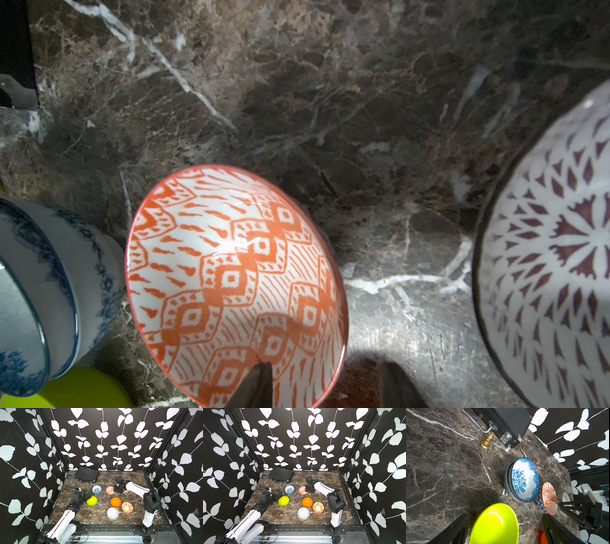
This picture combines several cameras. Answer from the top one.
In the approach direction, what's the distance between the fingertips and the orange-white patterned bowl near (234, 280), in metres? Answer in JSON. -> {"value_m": 0.059}
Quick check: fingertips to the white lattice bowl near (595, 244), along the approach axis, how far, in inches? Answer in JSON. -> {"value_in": 1.3}
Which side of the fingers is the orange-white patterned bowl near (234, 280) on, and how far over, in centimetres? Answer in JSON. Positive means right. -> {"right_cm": -5.3}
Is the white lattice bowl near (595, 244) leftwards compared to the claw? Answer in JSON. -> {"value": false}
